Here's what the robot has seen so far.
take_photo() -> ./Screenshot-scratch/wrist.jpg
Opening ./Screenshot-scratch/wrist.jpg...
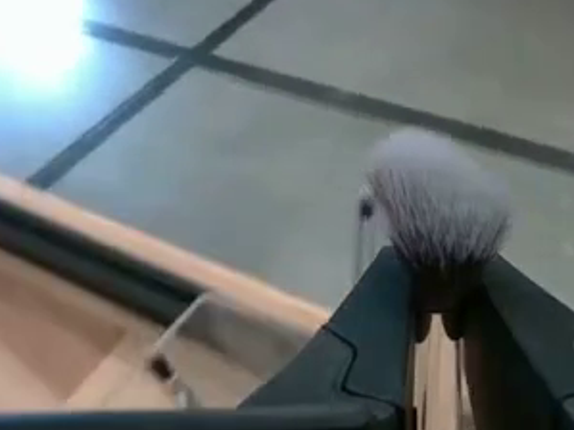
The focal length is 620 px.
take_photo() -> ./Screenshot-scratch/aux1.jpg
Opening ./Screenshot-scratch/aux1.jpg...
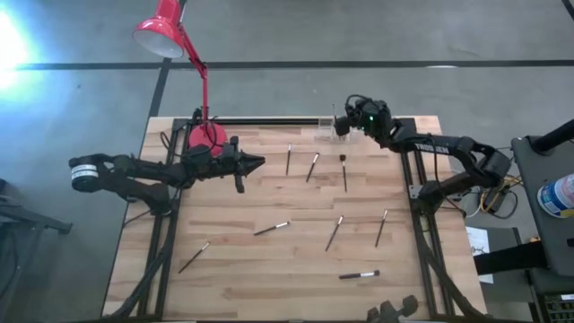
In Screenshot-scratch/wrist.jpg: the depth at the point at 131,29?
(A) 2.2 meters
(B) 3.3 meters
A
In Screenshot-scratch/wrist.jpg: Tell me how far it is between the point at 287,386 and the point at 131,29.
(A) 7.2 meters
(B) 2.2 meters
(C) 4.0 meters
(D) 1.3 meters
B
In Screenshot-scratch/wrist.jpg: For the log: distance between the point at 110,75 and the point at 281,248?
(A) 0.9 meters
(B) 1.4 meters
A
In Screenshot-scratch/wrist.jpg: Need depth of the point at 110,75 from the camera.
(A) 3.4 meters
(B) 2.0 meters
B
